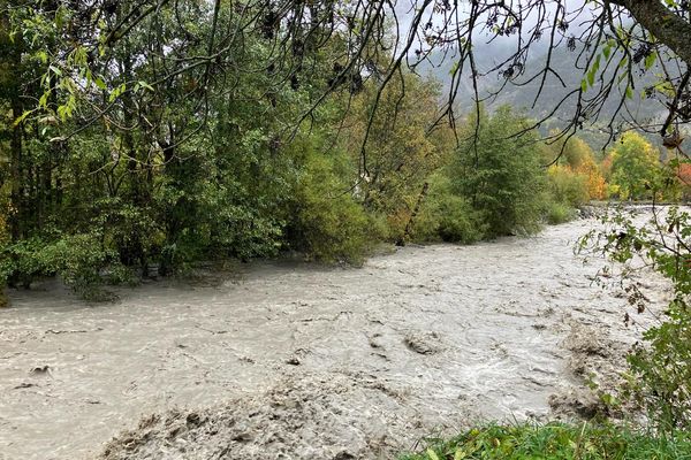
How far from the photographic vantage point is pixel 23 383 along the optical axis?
6285 mm

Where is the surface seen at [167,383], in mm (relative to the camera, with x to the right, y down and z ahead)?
(-2367, 2046, 6387)

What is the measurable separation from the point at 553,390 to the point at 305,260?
1017 cm

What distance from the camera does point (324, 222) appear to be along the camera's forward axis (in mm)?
14445

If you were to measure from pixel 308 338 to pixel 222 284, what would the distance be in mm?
4803

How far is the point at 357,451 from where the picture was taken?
4.52 metres

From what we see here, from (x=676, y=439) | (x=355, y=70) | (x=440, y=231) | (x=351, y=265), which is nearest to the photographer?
(x=355, y=70)

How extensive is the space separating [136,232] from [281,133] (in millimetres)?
10342

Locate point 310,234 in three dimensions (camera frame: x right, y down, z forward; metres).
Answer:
(-1.09, 0.12, 14.86)

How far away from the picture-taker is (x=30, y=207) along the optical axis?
10.6 metres

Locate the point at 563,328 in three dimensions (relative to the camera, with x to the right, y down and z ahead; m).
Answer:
(3.95, 1.78, 8.69)

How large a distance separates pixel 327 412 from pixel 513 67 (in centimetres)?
404

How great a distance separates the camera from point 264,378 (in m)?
6.53

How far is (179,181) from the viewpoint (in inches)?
436

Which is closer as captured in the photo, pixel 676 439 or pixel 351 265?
pixel 676 439

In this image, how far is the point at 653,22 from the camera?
1553mm

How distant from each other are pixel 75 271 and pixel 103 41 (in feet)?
31.2

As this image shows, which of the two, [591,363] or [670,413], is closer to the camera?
[670,413]

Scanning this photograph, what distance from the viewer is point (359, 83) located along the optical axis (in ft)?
7.45

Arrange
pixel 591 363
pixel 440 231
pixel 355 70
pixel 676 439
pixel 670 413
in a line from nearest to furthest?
pixel 355 70, pixel 676 439, pixel 670 413, pixel 591 363, pixel 440 231

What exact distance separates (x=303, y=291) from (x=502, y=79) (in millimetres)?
9602

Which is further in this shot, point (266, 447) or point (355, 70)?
point (266, 447)

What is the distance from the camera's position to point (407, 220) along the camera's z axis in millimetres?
20328
